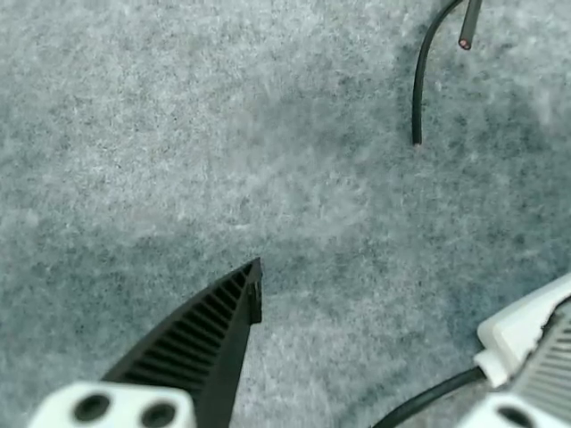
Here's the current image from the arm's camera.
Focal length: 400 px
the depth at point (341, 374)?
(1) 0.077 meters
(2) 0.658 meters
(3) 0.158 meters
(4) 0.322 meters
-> 3
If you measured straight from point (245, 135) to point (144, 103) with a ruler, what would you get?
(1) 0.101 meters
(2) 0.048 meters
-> 2
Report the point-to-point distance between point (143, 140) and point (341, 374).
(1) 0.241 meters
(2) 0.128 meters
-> 2
